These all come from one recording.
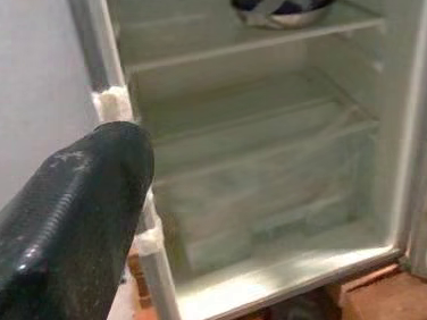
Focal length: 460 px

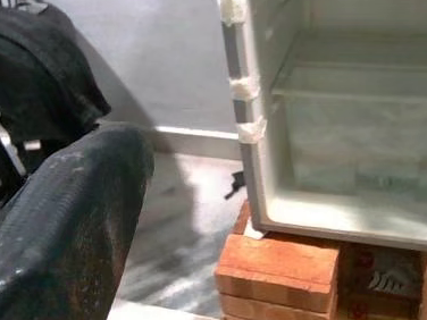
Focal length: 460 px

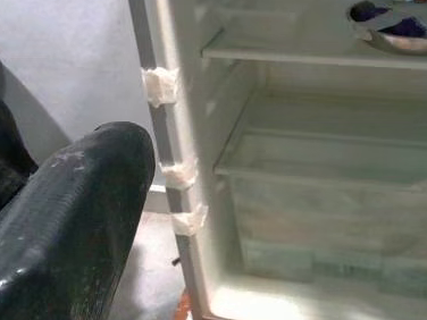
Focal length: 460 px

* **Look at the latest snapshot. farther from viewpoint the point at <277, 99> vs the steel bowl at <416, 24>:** the point at <277, 99>
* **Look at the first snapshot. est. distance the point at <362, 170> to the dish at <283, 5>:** 13.4 inches
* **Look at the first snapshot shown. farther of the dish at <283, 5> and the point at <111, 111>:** the dish at <283, 5>
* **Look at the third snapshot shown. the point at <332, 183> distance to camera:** 24.4 inches
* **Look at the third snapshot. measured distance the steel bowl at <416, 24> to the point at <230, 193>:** 14.1 inches
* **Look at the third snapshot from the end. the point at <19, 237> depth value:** 2.5 inches
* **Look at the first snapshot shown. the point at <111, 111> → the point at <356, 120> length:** 16.9 inches
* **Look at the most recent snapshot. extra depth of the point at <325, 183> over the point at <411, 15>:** 4.6 inches
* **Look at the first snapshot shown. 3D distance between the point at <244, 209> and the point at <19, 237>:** 28.2 inches
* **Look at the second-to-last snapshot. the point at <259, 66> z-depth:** 26.3 inches
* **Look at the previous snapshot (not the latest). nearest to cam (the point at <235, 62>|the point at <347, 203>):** the point at <235, 62>
